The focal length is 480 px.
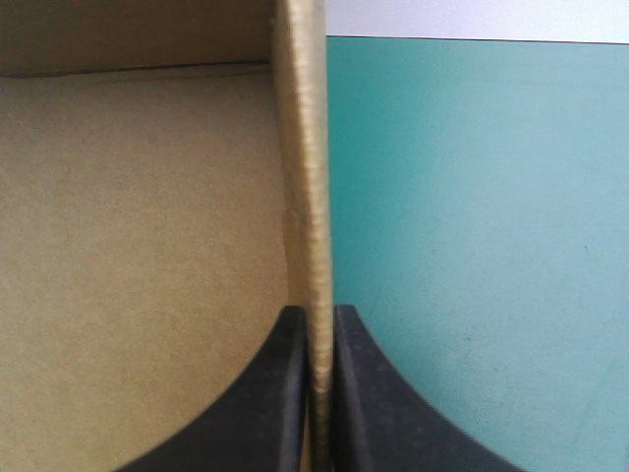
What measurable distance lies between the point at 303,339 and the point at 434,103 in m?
0.42

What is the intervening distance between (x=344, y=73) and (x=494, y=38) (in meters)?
0.16

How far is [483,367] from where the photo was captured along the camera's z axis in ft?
1.21

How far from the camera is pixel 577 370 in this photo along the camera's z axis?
1.147 feet

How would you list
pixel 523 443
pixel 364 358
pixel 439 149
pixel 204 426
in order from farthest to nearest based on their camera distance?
pixel 439 149 → pixel 523 443 → pixel 364 358 → pixel 204 426

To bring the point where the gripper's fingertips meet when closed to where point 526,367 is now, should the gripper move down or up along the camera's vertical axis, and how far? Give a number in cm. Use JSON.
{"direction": "down", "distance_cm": 8.1}

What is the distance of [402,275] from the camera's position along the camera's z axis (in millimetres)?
417

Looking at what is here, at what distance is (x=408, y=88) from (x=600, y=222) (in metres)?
0.22

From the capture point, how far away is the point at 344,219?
456 mm

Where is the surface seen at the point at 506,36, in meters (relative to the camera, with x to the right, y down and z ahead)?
(0.196, -0.179, 0.498)

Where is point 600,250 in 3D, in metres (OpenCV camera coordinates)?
(0.222, 0.029, 0.379)

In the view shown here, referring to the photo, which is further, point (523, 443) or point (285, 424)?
point (523, 443)

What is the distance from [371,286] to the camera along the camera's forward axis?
42.1cm

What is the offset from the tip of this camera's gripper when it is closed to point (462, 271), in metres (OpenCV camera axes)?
(0.122, 0.016, 0.281)

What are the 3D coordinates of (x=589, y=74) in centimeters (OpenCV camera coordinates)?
(25.1, -12.7, 44.7)

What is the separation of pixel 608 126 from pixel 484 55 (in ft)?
0.45

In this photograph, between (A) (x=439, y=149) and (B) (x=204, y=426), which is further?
(A) (x=439, y=149)

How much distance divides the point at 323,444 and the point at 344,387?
2.9cm

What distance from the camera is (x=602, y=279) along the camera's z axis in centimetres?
36.9

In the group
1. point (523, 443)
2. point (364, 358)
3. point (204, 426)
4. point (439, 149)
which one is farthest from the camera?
point (439, 149)

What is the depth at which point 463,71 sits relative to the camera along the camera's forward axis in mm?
491

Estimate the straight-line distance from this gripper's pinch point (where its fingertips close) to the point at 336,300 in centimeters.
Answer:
30.5

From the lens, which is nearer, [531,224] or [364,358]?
[364,358]

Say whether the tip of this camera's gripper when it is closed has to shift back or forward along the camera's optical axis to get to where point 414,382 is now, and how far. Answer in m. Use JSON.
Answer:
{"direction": "forward", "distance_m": 0.256}

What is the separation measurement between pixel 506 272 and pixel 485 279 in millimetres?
17

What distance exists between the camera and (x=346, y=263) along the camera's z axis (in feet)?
1.43

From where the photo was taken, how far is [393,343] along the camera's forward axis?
396 millimetres
